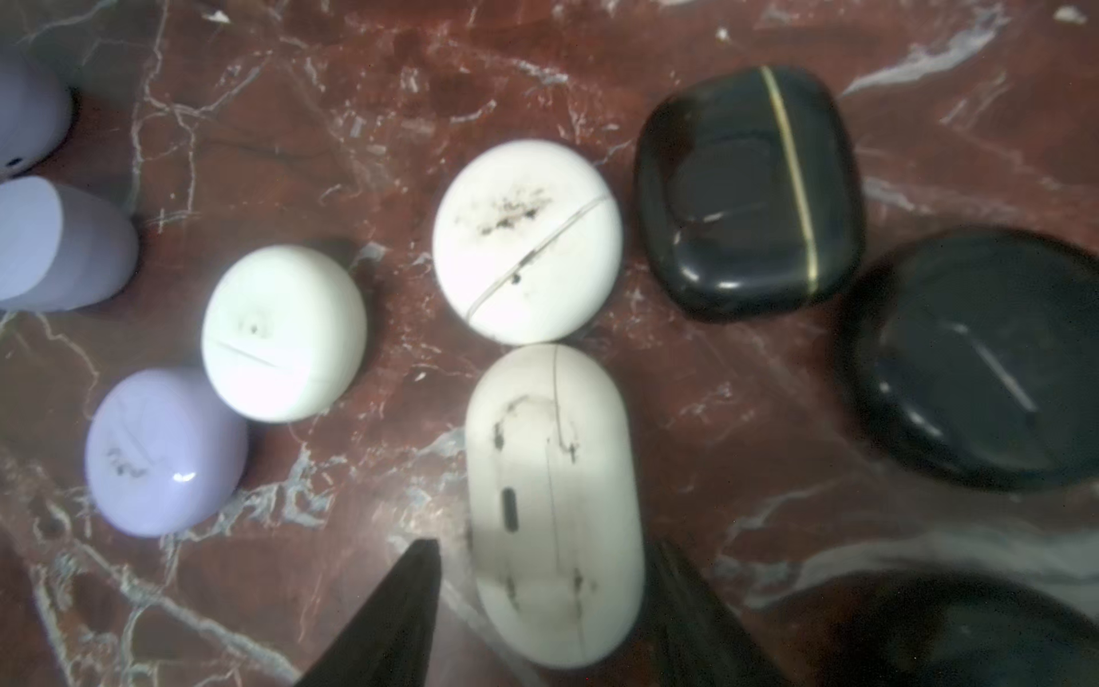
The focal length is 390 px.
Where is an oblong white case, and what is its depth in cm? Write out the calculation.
Position in the image: (553, 476)
Endpoints: (469, 513), (638, 499)
Size in the image = sqrt((638 - 469)^2 + (513 - 499)^2) = 170 px
Physical size: about 3.9 cm
Depth = focal length * physical size / size in the image = 390 * 3.9 / 170 = 8.9 cm
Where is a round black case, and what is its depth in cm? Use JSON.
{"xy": [975, 356], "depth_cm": 7.1}
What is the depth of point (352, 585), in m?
0.12
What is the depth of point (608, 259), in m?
0.09
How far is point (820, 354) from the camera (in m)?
0.10
